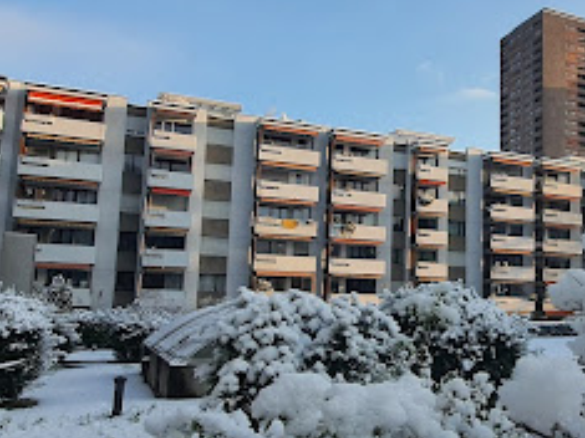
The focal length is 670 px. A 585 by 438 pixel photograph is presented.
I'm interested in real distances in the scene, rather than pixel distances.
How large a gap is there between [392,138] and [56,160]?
2165cm

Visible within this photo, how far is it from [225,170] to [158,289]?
8995 mm

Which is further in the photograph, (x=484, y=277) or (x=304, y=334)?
(x=484, y=277)

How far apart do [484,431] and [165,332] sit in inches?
702

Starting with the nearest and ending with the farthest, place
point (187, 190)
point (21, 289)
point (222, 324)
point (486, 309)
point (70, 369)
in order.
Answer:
point (222, 324), point (486, 309), point (70, 369), point (21, 289), point (187, 190)

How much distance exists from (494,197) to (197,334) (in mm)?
39915

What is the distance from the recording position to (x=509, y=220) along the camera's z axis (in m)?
50.4

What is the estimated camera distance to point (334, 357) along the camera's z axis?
1046 centimetres

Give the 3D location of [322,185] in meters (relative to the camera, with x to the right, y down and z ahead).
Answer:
(2.44, -2.35, 48.12)

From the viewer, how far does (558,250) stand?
5008 centimetres

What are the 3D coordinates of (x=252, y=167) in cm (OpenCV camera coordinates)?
(-220, -342, 4757)

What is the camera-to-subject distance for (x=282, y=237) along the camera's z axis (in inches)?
1824

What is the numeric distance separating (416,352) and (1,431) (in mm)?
6648

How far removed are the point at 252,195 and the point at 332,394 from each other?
4387 cm

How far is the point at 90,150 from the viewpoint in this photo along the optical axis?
4604 cm

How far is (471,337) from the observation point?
13.2 metres

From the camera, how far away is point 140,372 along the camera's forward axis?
22.8m

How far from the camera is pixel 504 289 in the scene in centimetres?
4944

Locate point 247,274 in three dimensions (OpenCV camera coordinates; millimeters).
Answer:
(-2449, 3673, 45565)

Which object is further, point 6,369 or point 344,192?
point 344,192

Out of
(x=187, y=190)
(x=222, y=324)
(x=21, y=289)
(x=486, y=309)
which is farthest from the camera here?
(x=187, y=190)

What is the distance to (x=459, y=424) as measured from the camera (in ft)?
11.4

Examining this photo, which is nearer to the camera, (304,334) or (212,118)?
(304,334)
